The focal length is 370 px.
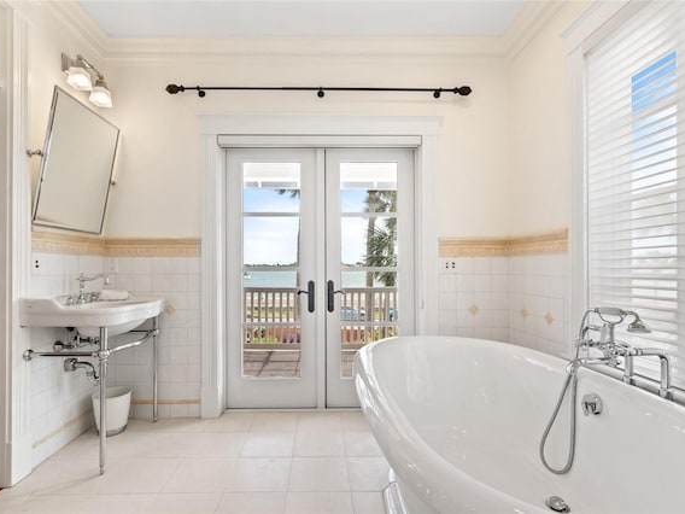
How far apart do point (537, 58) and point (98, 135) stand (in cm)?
278

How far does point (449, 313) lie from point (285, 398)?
1.36 meters

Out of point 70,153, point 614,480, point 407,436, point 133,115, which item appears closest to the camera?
point 407,436

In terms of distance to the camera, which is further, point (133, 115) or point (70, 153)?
point (133, 115)

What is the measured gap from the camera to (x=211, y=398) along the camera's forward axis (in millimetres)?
2521

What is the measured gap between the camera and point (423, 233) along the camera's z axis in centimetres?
262

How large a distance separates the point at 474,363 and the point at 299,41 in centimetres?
236

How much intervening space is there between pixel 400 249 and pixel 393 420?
5.97 feet

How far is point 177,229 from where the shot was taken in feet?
8.34

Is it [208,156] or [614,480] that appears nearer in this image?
[614,480]

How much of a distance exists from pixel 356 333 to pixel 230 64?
213cm

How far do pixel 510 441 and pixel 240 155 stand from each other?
7.98 feet

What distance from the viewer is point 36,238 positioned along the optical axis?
1.92 metres

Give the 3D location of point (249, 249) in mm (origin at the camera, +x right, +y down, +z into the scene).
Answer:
(-698, -58, 2692)

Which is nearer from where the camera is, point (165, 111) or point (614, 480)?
point (614, 480)

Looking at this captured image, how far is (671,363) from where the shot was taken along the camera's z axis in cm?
148

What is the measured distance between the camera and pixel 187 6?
2.19 metres

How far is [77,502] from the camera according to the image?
64.0 inches

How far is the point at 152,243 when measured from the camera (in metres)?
2.53

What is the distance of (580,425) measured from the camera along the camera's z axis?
1487 mm

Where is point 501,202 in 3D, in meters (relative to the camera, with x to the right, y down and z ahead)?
(1.13, -0.39, 2.66)

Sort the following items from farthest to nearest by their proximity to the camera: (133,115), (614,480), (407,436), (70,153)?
(133,115) → (70,153) → (614,480) → (407,436)

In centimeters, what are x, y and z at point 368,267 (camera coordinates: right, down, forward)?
(19, 8, 273)
